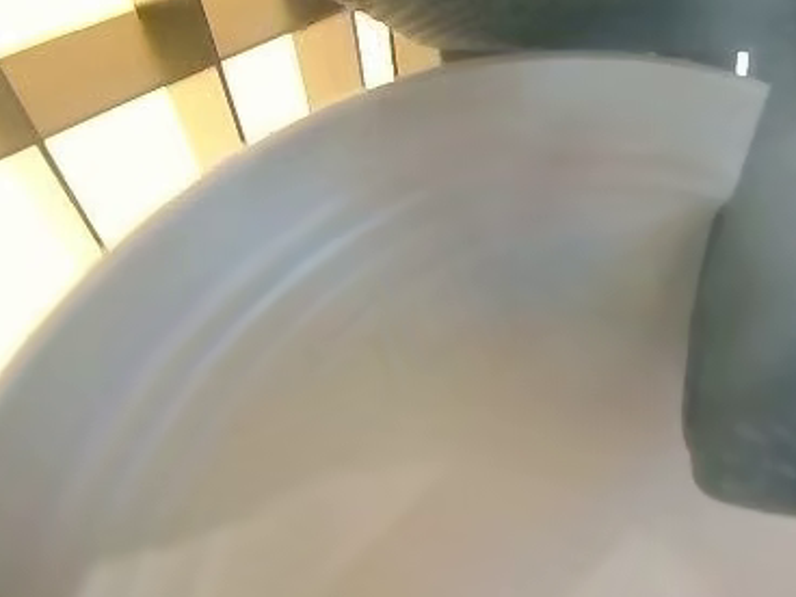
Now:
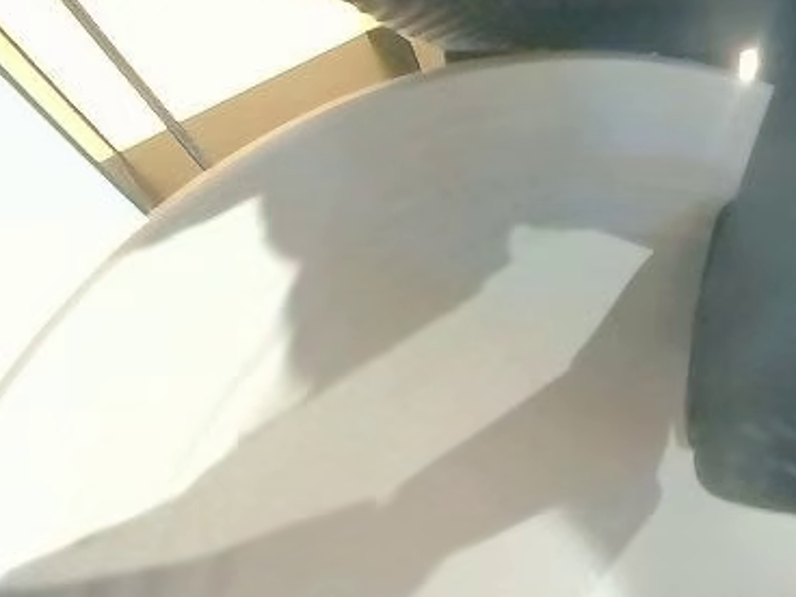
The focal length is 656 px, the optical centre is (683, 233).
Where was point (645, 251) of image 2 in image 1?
moved
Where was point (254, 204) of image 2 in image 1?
moved
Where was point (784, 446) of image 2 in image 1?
on the gripper
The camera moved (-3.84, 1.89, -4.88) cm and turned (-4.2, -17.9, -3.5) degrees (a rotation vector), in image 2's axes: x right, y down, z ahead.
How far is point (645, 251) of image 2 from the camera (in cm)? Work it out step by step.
In image 1: it moved, so can't triangulate
Estimated depth: about 9.7 cm
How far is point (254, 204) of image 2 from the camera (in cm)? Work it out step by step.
In image 1: it moved, so can't triangulate
Estimated depth: about 8.2 cm
